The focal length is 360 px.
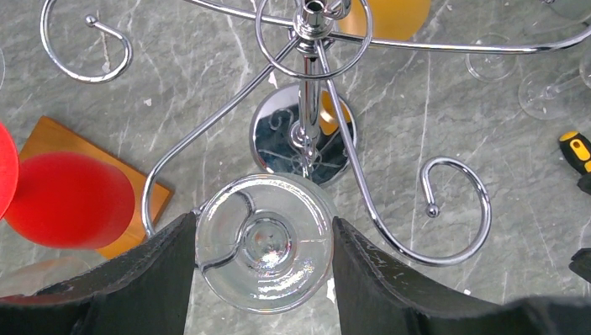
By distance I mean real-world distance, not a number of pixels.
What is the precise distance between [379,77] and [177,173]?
0.307 meters

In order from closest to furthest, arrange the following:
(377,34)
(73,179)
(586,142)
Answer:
(73,179) → (377,34) → (586,142)

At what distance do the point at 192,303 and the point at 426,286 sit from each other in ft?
1.521

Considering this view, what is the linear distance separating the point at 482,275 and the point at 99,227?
0.459m

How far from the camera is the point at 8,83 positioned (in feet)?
1.681

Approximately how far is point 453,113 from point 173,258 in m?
0.475

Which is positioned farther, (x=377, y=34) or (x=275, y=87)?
(x=275, y=87)

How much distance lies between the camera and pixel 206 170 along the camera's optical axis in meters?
0.497

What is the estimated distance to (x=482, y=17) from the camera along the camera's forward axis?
0.511 meters

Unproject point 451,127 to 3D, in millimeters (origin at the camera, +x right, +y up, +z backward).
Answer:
(209, 53, -497)

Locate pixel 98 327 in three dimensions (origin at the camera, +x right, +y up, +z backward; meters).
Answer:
(-0.036, -0.029, -0.063)

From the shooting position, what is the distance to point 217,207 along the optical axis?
5.79 inches

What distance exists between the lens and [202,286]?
0.483 meters

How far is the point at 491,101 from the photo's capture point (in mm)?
500

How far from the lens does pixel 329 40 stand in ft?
0.595

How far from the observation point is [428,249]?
1.584ft

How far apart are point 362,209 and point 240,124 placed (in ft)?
0.665

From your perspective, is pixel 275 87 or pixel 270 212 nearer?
pixel 270 212

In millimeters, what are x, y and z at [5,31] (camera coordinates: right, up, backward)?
(-428, 200, -520)

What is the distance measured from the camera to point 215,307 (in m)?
0.480

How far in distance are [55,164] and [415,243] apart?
1.369 ft

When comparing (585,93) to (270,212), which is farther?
(585,93)

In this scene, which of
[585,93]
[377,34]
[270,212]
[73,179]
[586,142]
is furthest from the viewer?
[585,93]
